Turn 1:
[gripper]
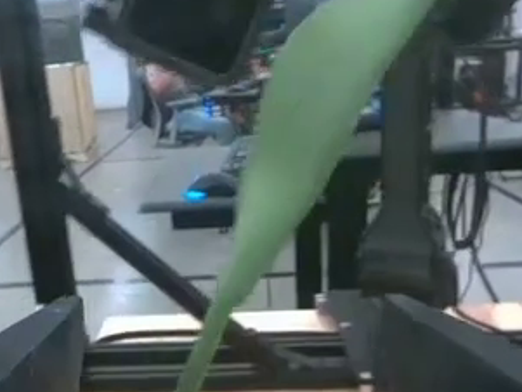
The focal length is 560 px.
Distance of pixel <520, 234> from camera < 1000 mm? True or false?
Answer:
false
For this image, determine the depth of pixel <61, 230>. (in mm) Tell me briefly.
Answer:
Roughly 528 mm.
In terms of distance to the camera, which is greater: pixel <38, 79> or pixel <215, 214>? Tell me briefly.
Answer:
Pixel <215, 214> lies farther out.
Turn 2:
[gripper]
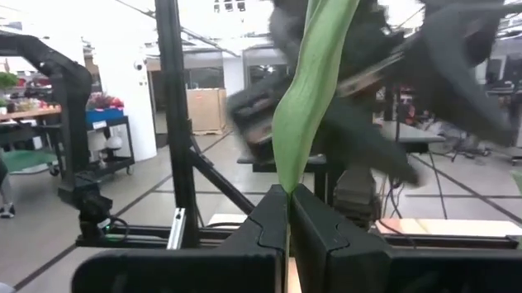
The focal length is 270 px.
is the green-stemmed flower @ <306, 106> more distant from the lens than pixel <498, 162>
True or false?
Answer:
false
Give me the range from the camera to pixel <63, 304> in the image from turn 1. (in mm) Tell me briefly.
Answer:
The depth is 96 mm.
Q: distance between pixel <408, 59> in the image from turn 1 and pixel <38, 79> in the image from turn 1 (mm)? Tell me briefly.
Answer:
~329 mm
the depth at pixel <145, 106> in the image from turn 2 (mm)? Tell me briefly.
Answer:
Maybe 3880 mm.
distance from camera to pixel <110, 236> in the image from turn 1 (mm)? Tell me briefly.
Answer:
About 534 mm.
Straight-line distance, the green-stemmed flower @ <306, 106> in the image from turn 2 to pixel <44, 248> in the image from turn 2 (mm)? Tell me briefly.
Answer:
Approximately 2685 mm.
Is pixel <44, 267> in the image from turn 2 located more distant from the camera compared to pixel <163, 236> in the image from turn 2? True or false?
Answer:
true
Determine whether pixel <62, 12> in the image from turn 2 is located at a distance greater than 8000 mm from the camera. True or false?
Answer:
false
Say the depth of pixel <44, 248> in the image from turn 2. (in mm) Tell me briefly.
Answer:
Maybe 2039 mm.
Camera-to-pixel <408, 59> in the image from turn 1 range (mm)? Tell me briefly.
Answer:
The camera is 520 mm from pixel <408, 59> in the image from turn 1.
